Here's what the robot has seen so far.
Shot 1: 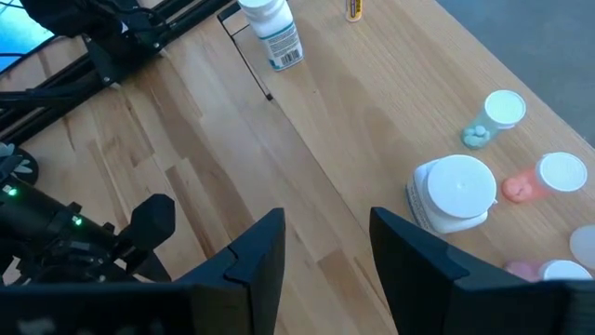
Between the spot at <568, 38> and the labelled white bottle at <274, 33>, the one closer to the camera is the labelled white bottle at <274, 33>.
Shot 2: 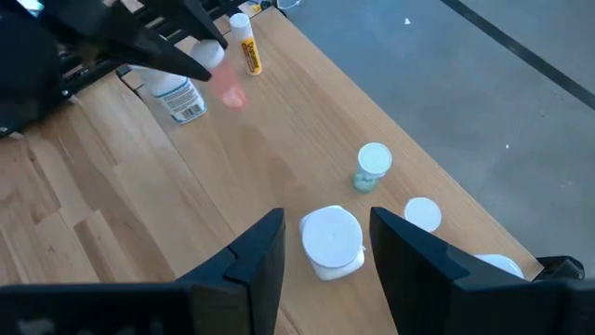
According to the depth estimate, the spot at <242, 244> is 8 cm from the camera.
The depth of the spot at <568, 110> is 137 cm.
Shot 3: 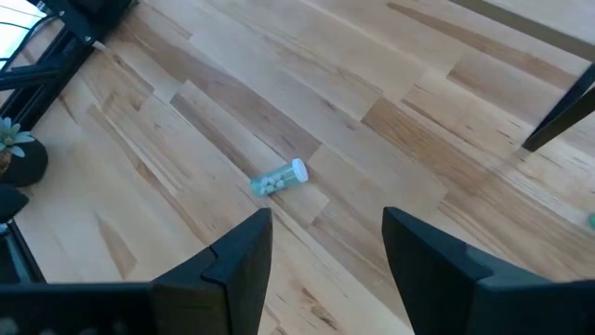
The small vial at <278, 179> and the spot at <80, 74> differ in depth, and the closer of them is the small vial at <278, 179>.
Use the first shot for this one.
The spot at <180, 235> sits 45 cm from the camera.
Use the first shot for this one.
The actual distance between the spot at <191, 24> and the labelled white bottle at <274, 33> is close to 35 cm.
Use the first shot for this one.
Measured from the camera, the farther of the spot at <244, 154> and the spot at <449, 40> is the spot at <244, 154>.
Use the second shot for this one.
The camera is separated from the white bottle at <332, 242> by 19 cm.
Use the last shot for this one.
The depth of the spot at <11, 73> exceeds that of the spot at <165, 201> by 6 cm.
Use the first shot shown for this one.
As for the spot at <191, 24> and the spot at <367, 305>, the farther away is the spot at <191, 24>.
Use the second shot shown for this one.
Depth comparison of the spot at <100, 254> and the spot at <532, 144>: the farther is the spot at <532, 144>.
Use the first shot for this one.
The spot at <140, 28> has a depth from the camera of 51 cm.
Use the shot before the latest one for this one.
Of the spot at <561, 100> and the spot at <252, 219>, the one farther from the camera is the spot at <561, 100>.
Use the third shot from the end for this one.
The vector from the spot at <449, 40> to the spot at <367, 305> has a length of 32 cm.
